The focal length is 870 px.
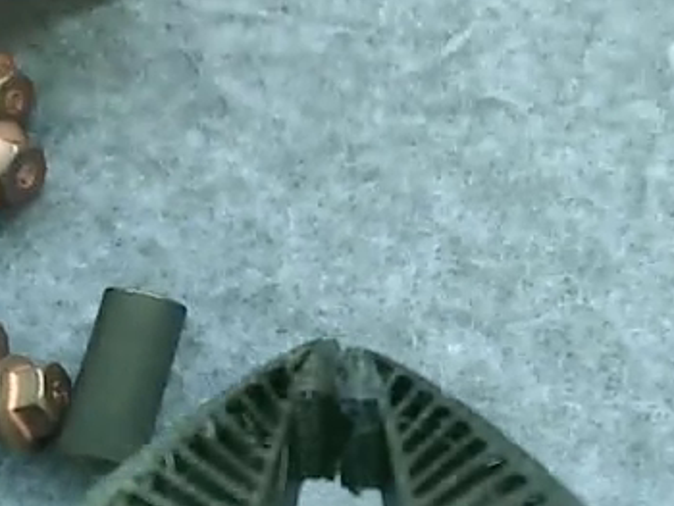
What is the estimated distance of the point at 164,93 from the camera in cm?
21.2

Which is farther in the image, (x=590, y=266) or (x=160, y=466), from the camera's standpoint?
(x=590, y=266)

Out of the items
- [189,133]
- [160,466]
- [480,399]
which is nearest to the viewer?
[160,466]

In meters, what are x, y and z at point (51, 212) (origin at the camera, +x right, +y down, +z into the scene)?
(-0.066, -0.010, 0.207)

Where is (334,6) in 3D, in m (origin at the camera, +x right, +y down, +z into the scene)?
(-0.001, -0.062, 0.214)

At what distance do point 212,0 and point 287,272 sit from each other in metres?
0.074

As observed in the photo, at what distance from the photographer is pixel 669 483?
0.578 feet

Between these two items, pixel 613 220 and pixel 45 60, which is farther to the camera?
pixel 45 60

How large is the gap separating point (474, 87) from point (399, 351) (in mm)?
66

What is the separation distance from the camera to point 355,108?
0.674 feet

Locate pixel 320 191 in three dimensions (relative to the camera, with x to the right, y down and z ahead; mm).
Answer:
(-4, -14, 201)

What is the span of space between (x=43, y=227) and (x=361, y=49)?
3.37 inches

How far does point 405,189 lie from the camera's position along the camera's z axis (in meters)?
0.199

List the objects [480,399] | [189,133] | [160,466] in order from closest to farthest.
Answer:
[160,466], [480,399], [189,133]

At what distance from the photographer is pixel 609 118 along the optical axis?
0.198 metres

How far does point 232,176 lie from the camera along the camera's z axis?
20.5 cm

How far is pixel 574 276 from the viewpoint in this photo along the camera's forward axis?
189 mm

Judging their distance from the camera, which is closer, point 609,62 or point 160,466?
point 160,466

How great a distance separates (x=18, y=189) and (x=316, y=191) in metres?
0.066

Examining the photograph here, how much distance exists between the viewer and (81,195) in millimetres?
207

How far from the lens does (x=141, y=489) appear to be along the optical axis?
3.76 inches

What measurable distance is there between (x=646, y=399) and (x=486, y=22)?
0.096 m
